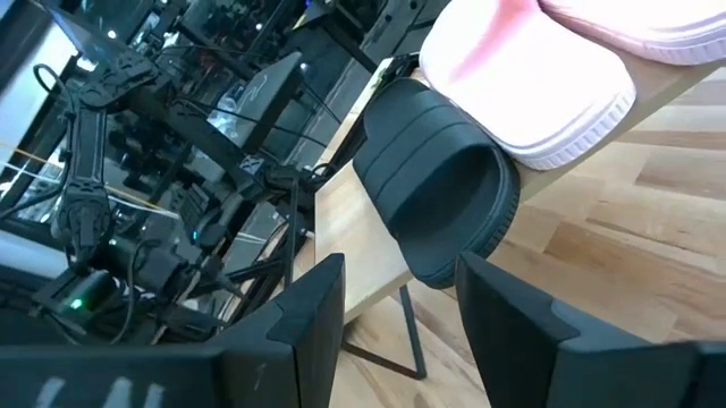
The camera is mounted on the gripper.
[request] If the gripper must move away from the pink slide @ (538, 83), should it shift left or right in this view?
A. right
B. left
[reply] B
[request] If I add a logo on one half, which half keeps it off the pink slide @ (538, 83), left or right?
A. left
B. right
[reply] A
